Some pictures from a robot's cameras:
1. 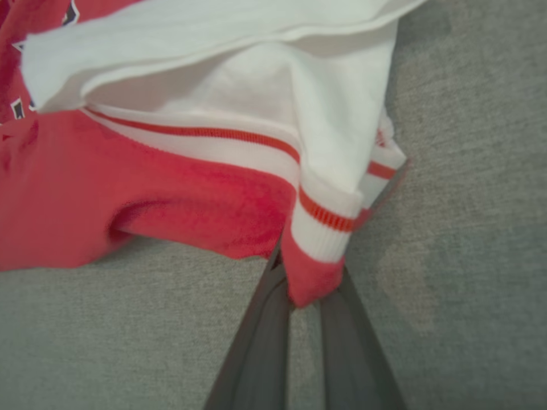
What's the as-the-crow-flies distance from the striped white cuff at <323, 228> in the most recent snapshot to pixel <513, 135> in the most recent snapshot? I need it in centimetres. 6.7 cm
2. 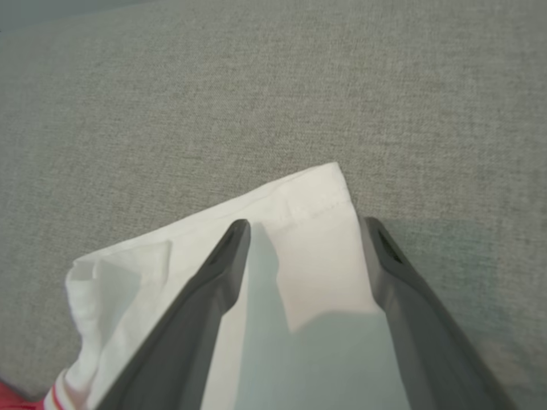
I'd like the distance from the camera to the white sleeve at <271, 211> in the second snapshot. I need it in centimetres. 13.3 cm
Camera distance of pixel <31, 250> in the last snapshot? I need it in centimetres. 17.5 cm
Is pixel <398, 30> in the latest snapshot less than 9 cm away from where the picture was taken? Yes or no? no
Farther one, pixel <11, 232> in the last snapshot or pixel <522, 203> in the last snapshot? pixel <11, 232> in the last snapshot
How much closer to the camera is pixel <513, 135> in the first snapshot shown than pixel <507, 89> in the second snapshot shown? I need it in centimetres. 3.7 cm
